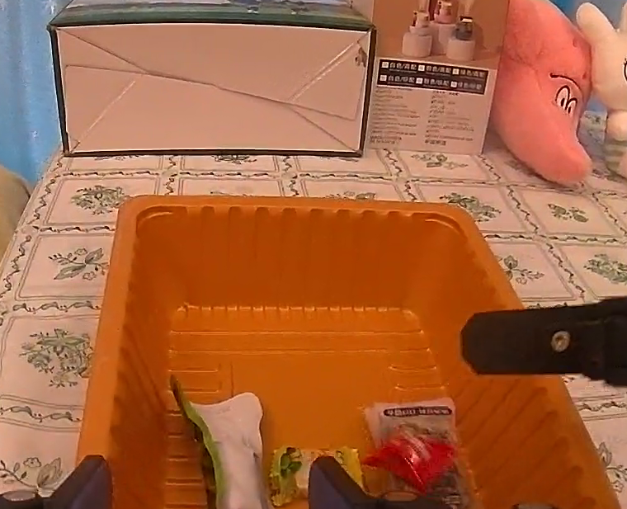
Operator: Depth reading at the orange tray at <139, 326> in mm? Roughly is fine. Leave out the unit.
Robot: 291
Operator: Depth reading at the spot at pixel <95, 164> in mm? Roughly is fine. Leave out the unit.
Robot: 511
Operator: Depth reading at the spot at pixel <361, 171> in mm? Roughly is fine. Leave out the unit.
Robot: 547
Operator: Depth reading at the spot at pixel <568, 44> in mm? Roughly is fine. Leave out the unit.
Robot: 583
Operator: Depth reading at the spot at pixel <329, 91> in mm? Roughly is fine. Leave out the unit.
Robot: 530
Operator: Depth reading at the spot at pixel <552, 482> in mm? Roughly is fine. Leave out the unit.
Robot: 244
